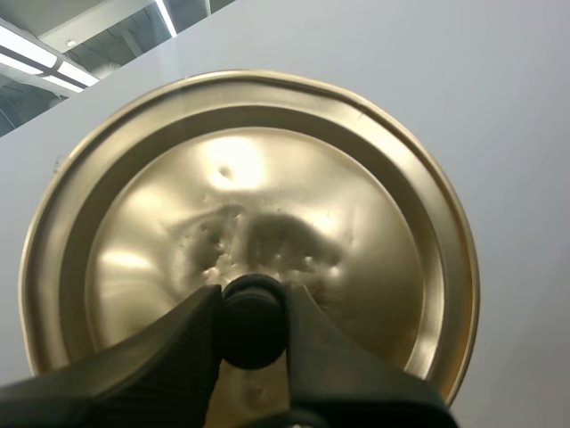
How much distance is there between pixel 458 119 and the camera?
15.57 inches

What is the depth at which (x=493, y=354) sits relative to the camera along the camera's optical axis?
44.8cm

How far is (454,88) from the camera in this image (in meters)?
0.40

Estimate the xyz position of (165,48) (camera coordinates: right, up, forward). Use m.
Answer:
(-0.142, 0.185, 0.386)

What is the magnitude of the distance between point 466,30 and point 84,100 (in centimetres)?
44.1

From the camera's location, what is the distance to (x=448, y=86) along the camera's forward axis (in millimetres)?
395

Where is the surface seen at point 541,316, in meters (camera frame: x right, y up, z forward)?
(0.326, -0.136, 0.448)

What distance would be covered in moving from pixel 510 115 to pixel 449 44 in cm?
10.9

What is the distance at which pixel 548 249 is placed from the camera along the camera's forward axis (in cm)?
42.9

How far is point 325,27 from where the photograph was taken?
0.39m

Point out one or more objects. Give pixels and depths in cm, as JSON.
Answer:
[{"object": "knob", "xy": [251, 324], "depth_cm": 11.5}]

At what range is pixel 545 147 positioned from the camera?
0.41 metres

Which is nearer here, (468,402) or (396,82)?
(396,82)

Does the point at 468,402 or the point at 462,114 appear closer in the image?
the point at 462,114

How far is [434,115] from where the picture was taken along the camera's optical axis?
0.40 metres

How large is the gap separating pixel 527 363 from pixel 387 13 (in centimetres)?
48.0

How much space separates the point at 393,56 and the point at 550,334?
415 mm
